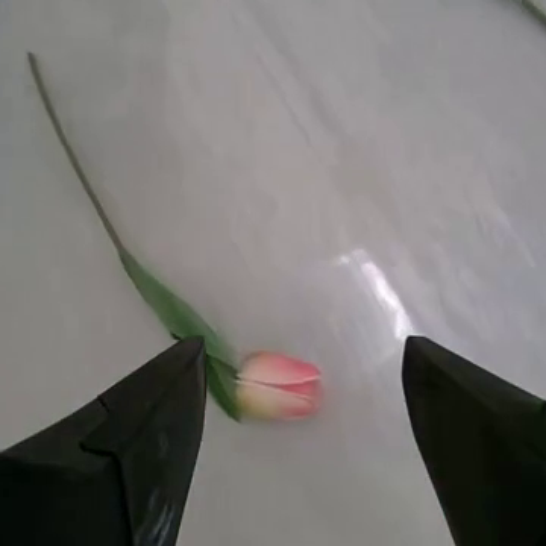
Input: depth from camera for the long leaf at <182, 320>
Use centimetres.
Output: about 28.7 cm
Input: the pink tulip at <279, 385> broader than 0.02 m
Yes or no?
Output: yes
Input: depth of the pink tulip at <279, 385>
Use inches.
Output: about 9.9 in
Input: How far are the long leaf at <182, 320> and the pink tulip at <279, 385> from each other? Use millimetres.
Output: about 72 mm
